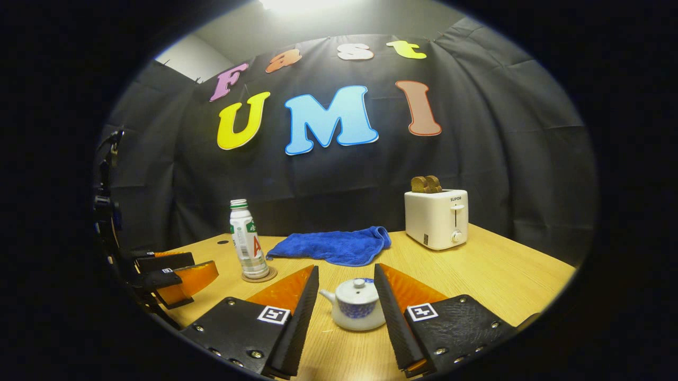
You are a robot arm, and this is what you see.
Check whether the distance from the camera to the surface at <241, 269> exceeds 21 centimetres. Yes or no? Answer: Yes
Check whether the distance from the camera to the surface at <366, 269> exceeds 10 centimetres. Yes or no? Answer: Yes
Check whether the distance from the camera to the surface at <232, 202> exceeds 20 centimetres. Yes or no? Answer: Yes
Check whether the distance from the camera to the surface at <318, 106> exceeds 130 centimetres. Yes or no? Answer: No
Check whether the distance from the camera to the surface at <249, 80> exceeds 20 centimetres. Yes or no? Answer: Yes
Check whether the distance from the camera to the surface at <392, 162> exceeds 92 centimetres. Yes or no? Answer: No
